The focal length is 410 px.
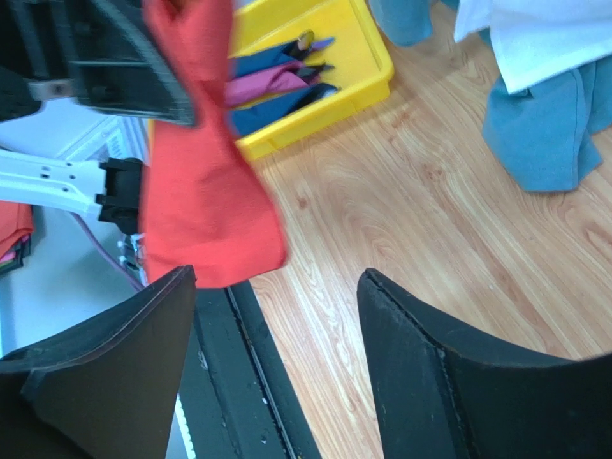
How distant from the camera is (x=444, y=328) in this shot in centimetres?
9.1

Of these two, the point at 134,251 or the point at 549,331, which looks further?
the point at 134,251

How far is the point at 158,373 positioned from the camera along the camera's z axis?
104 mm

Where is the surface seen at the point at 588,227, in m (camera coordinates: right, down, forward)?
(0.281, -0.002, 0.429)

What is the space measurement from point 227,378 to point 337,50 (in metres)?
0.492

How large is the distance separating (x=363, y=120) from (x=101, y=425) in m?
0.539

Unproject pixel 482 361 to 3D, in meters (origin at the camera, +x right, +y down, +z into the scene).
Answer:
(0.028, 0.021, 0.067)

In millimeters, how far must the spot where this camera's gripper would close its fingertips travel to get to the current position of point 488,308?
360

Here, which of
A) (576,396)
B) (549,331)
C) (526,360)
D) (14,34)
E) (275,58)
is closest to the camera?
(576,396)

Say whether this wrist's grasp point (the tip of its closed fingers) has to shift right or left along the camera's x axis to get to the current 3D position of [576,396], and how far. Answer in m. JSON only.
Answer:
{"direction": "right", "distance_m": 0.041}

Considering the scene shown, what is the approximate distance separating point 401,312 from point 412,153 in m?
0.452

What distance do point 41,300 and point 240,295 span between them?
0.421m

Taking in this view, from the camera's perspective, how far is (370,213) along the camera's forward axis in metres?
0.522

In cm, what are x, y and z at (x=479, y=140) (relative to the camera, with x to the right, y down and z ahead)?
(20.3, -10.5, 49.8)

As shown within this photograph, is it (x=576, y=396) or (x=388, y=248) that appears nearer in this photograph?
(x=576, y=396)

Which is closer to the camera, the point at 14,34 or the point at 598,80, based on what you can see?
the point at 14,34

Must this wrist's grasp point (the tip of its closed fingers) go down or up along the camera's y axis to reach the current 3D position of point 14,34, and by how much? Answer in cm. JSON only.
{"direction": "up", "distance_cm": 15.0}

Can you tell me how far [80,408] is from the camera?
0.208 ft

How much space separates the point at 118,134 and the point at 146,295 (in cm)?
75.1

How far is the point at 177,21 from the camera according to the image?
0.174 meters

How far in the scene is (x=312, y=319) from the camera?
1.673 ft

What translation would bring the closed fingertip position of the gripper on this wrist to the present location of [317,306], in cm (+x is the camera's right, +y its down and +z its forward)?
(2.6, 7.8, 36.3)

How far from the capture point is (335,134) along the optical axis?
576 millimetres

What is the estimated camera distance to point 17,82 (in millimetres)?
273

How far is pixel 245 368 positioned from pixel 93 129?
0.590 metres

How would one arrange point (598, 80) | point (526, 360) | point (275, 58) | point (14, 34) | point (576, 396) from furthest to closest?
point (275, 58), point (598, 80), point (14, 34), point (526, 360), point (576, 396)

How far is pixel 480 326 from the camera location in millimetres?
439
